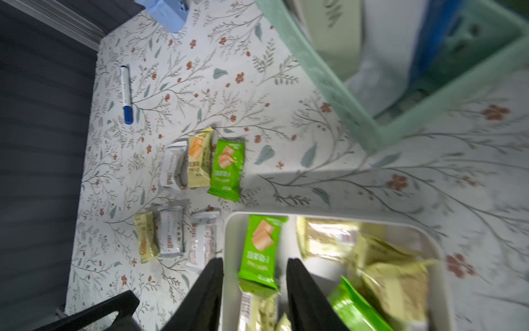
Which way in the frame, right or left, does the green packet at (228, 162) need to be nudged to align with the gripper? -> right
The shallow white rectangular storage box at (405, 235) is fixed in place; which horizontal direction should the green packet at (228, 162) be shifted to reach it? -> right
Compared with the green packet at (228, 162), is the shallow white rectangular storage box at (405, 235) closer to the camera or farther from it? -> closer
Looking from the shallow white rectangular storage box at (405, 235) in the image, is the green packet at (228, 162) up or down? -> up
